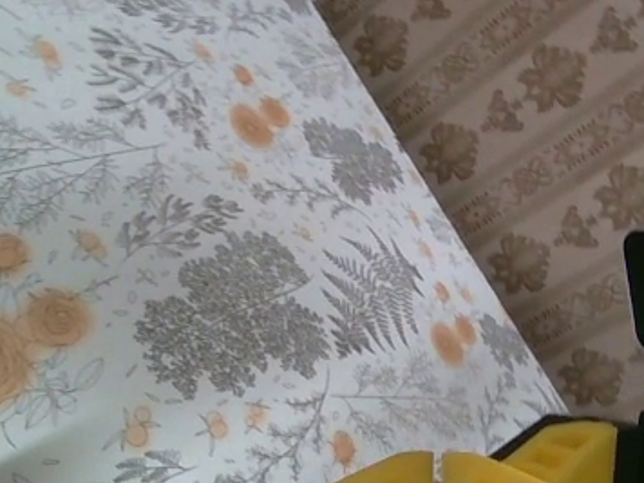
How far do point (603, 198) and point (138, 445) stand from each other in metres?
0.50

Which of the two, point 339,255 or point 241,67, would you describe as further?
point 241,67

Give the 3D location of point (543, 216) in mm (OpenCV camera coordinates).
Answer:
(229, -26, 705)

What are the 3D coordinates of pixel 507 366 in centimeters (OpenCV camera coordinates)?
(17.3, 11.6, 64.1)

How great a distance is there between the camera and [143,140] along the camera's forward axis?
0.46 m

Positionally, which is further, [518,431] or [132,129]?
[518,431]

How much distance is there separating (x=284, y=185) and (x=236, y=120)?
0.06 m

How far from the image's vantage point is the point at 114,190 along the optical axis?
1.397 ft

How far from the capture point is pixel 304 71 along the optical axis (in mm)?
659

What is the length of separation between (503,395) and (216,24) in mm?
400

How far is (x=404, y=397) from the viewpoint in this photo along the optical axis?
512 mm

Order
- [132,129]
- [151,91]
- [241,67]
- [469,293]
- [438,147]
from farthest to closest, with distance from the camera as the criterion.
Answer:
[438,147] > [469,293] > [241,67] > [151,91] > [132,129]

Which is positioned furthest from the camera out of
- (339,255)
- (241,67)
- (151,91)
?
(241,67)

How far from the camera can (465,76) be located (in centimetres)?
72.4

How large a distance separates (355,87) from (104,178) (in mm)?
351

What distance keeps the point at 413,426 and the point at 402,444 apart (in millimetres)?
21

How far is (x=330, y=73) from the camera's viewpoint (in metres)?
0.69

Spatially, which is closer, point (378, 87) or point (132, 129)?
point (132, 129)

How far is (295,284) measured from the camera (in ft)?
1.62

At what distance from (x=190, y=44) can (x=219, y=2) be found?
8.1cm

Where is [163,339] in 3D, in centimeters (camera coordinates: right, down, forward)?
(-8.3, 5.2, 39.5)

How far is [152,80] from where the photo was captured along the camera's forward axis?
50.0cm

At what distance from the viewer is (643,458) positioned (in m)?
0.20
